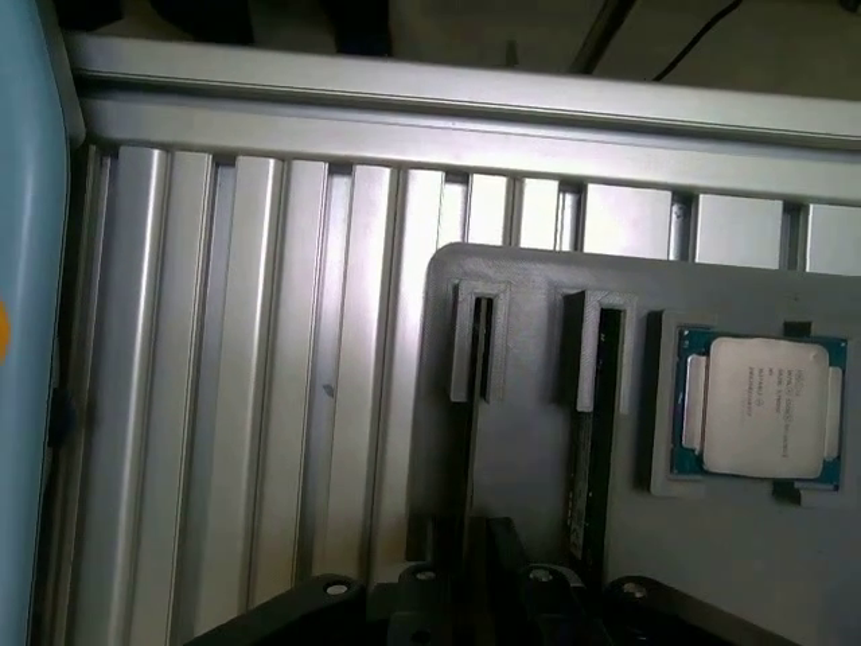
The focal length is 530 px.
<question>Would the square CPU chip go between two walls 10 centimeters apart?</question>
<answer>yes</answer>
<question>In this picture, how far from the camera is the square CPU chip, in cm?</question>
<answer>roughly 16.0 centimeters</answer>
